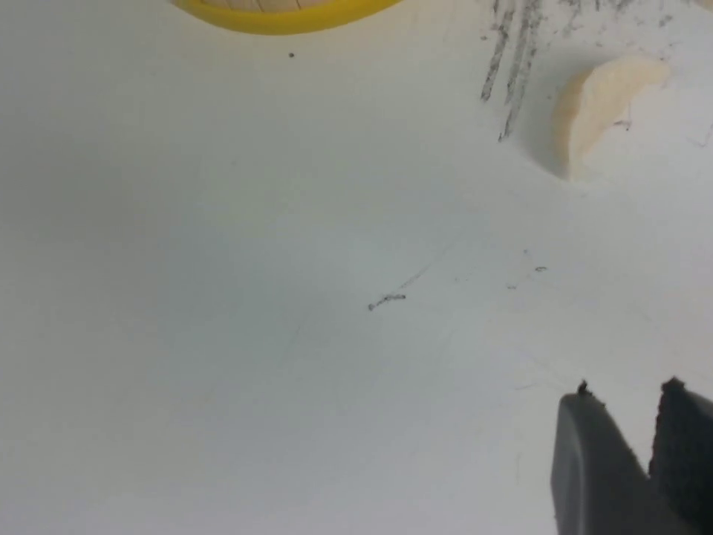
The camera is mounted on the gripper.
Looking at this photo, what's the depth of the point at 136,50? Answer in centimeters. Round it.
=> Around 37 cm.
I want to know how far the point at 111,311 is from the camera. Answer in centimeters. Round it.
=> 32 cm or so.
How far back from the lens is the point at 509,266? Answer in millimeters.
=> I'd say 275 mm.
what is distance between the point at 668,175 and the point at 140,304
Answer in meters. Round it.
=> roughly 0.24 m
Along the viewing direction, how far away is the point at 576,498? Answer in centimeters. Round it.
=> Its depth is about 8 cm.
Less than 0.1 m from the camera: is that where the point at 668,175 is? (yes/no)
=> no
